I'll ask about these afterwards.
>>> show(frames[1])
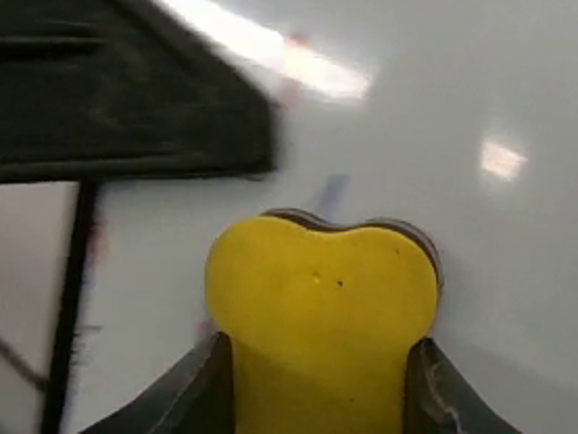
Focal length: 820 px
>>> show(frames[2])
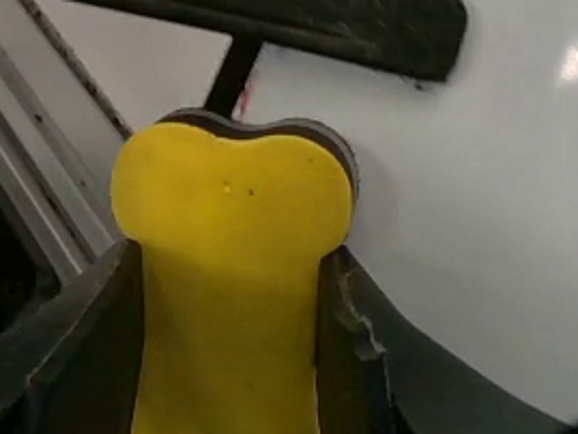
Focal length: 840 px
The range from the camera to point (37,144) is 367 mm.
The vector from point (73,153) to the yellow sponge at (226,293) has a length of 235 mm.
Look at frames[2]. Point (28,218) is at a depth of 357 mm.
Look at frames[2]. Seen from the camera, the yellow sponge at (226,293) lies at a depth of 141 mm.
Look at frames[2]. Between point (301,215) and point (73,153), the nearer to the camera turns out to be point (301,215).
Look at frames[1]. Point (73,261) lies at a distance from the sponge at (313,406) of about 59 mm.
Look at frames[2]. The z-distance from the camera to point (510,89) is 133 mm.
